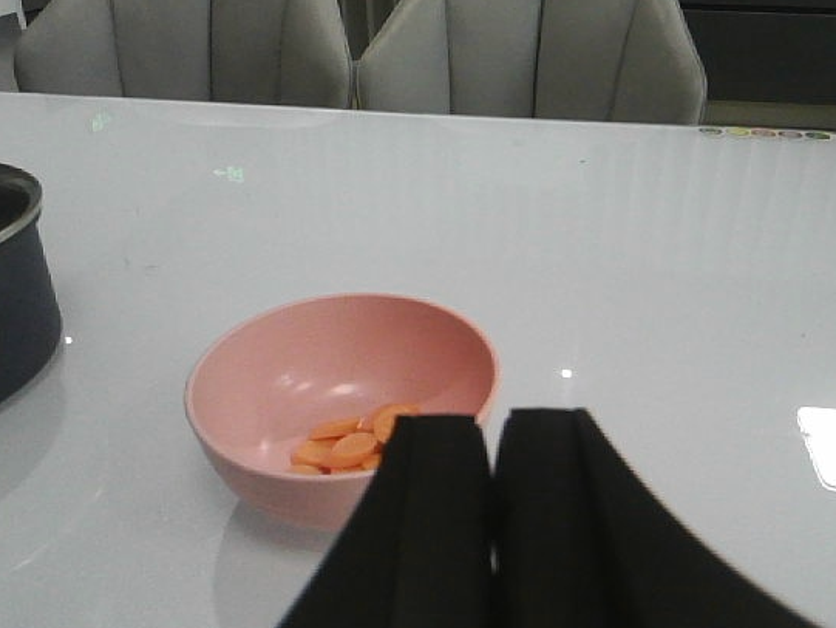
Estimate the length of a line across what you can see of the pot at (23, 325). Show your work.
Real size: about 12.5 cm
Opposite edges: (23, 172), (23, 385)
Size in the image = 385 - 172 = 213 px
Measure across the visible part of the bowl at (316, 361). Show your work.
Real size: about 13.3 cm
Opposite edges: (220, 476), (447, 310)
Size in the image = sqrt((447 - 220)^2 + (476 - 310)^2) = 281 px
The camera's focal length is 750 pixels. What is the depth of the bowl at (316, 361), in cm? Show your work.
Depth = focal length * real size / size in the image = 750 * 13.3 / 281 = 35.5 cm
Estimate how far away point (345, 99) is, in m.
1.01
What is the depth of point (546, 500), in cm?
9.7
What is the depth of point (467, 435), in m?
0.11
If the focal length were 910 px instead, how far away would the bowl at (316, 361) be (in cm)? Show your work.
Depth = focal length * real size / size in the image = 910 * 13.3 / 281 = 43.1 cm
